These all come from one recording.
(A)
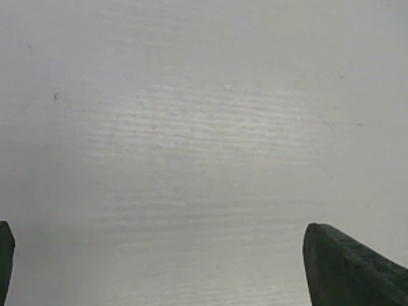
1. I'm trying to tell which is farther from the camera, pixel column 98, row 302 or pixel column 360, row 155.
pixel column 360, row 155
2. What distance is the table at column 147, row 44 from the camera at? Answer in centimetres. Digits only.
23.9
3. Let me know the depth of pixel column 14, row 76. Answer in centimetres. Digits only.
21.5
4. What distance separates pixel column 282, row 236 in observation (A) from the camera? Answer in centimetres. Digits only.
26.9
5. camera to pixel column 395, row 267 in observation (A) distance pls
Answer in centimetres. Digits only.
10.8
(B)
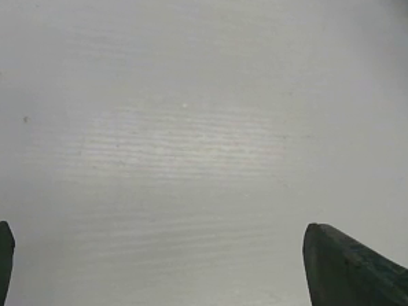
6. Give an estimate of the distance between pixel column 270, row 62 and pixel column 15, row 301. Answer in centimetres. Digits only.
18.2
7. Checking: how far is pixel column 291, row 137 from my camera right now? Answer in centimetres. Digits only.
30.8
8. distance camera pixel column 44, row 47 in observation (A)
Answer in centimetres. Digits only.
22.0
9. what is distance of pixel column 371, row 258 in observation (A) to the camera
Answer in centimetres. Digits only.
11.3
